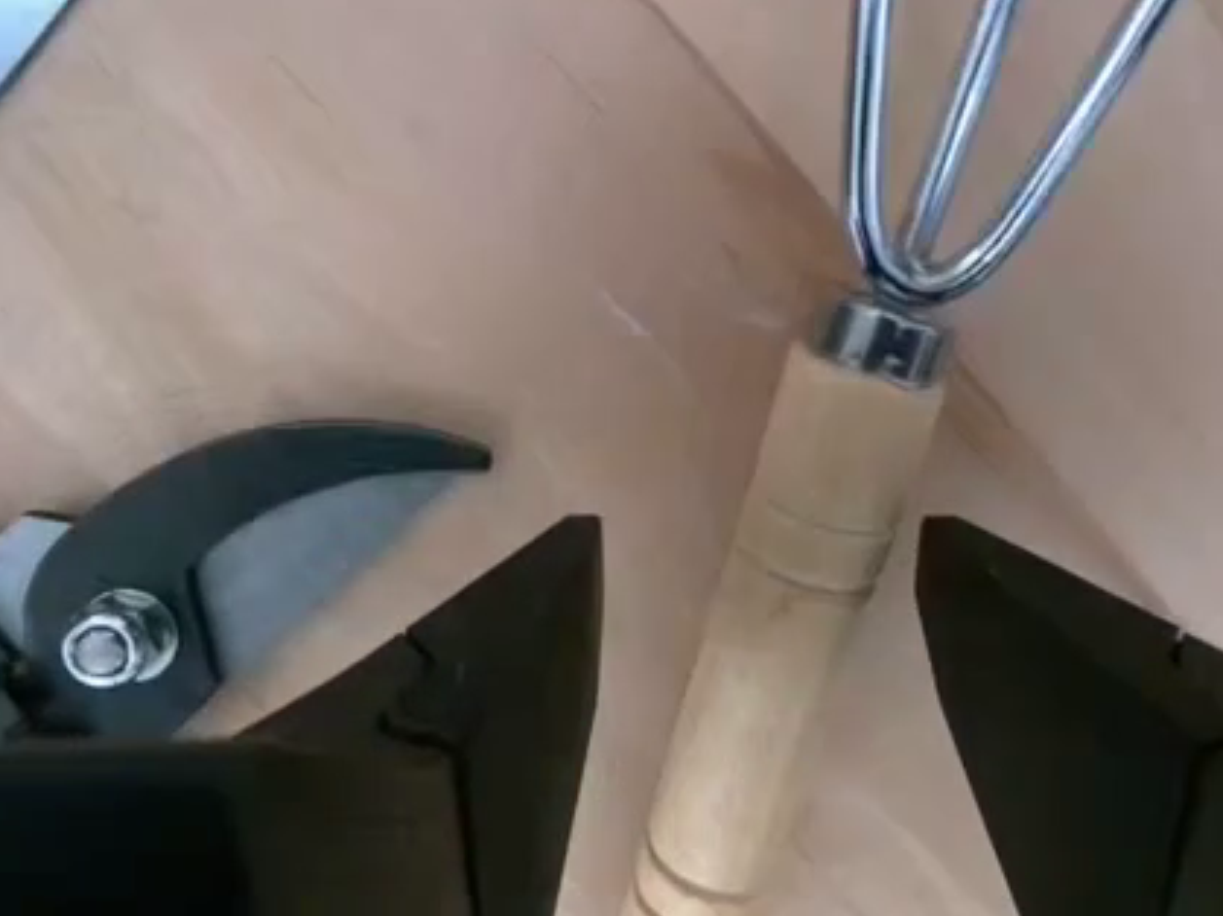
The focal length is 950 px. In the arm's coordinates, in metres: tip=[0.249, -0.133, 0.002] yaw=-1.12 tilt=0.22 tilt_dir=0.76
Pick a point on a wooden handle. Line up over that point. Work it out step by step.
Wooden handle: pixel (853, 424)
Going straight down, the gripper lands at: (769, 567)
Gap right in the image ≈ 0.008 m
Gap up in the image ≈ 0.018 m
Image right, in the arm's axes = (cos(yaw), sin(yaw)) = (cos(-1.12), sin(-1.12)) = (0.436, -0.900)
Image up, in the arm's axes = (-sin(yaw), cos(yaw)) = (0.900, 0.436)
Move = gap right · image right + gap up · image up = 0.008 · (0.436, -0.900) + 0.018 · (0.900, 0.436) = (0.020, 0.001) m
Target = tip + move = (0.249, -0.133) + (0.020, 0.001) = (0.269, -0.132) m
Length of the move = √(0.020² + 0.001²) = 0.02002 m
Lined up already (within 0.02 m)? 0.02002 ≥ 0.02, so no
